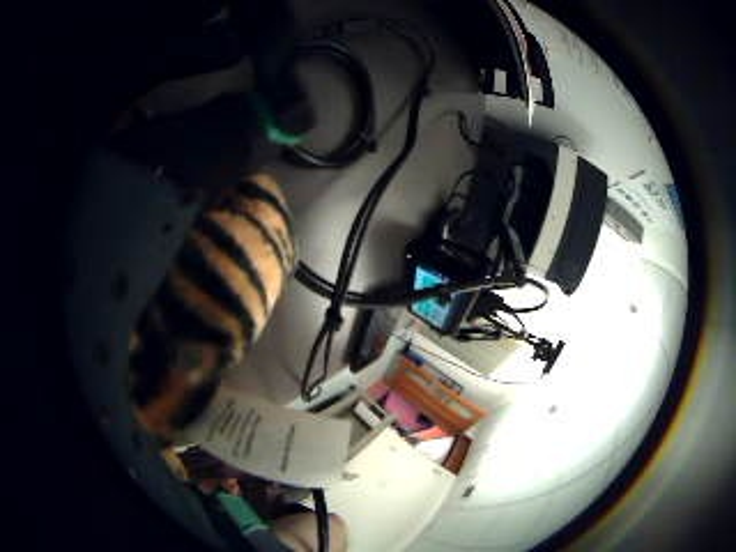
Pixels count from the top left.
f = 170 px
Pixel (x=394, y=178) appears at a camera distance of 15.2 cm.
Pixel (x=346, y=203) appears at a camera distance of 12.6 cm.
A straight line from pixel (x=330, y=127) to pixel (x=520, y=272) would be 18.1 cm long.
